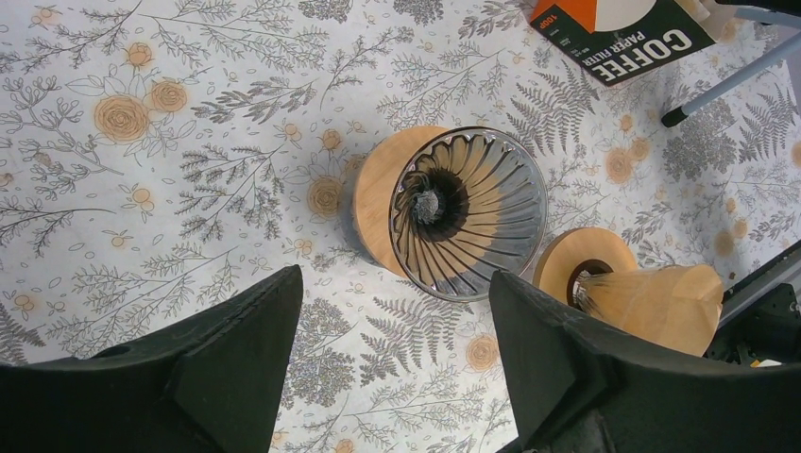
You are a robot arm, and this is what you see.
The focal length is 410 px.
Q1. How far away along the pointing direction is the coffee paper filter box near <622, 37> from the gripper fingertips?
(A) 61.5 cm
(B) 34.4 cm
(C) 110.2 cm
A1. (B) 34.4 cm

Q2. Is the coffee paper filter box near <622, 37> further left than the gripper is?
(A) No
(B) Yes
A2. (A) No

